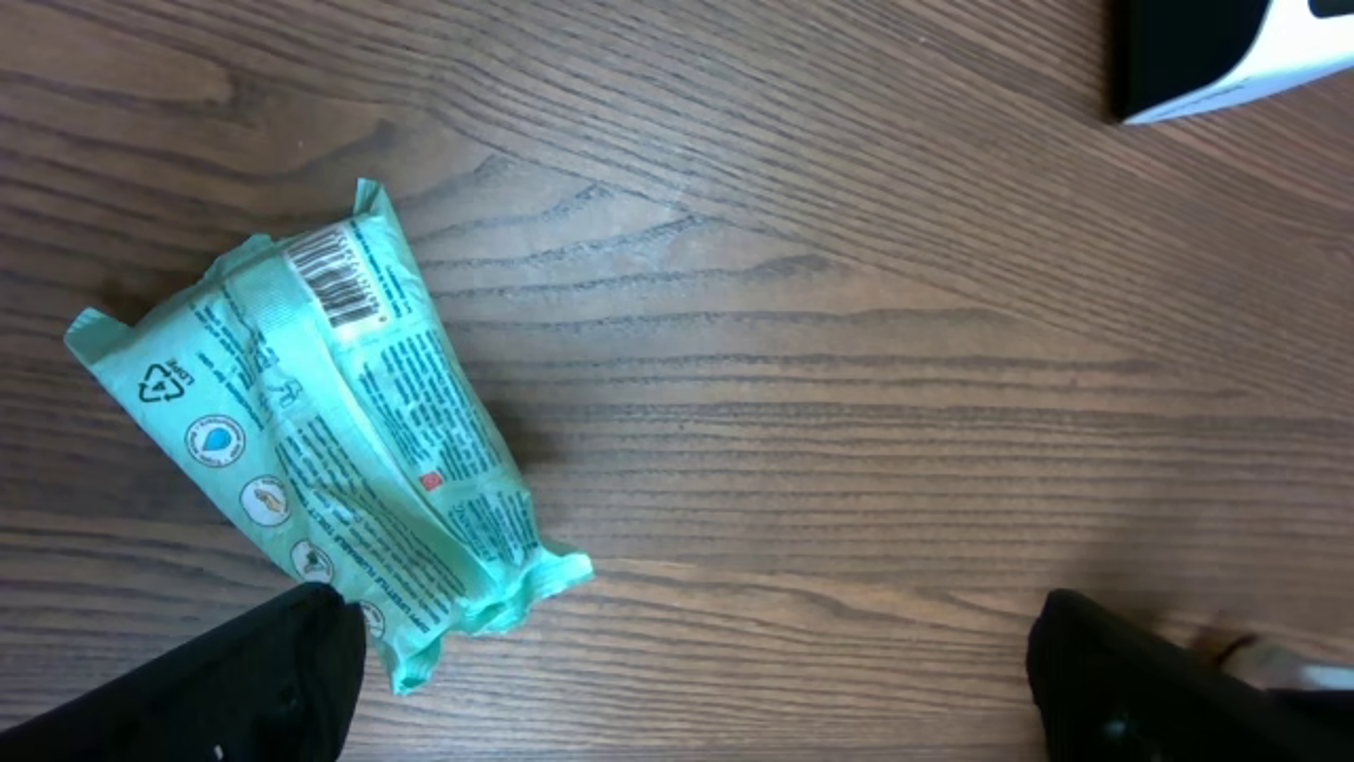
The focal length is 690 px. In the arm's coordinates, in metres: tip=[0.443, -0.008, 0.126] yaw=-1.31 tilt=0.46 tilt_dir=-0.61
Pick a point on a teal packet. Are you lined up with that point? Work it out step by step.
Teal packet: pixel (284, 373)
Where the gripper would land: (525, 422)
Error right in the image ≈ -0.061 m
Error up in the image ≈ 0.023 m
Image right, in the arm's axes = (cos(yaw), sin(yaw)) = (cos(-1.31), sin(-1.31)) = (0.258, -0.966)
Image up, in the arm's axes = (-sin(yaw), cos(yaw)) = (0.966, 0.258)
Move = error right × image right + error up × image up = -0.061 × (0.258, -0.966) + 0.023 × (0.966, 0.258) = (0.006, 0.065) m
Goal = tip + move = (0.443, -0.008) + (0.006, 0.065) = (0.449, 0.057) m
Length of the move = √(0.006² + 0.065²) = 0.065 m
Lined up (within 0.02 m)? 0.065 ≥ 0.02, so no
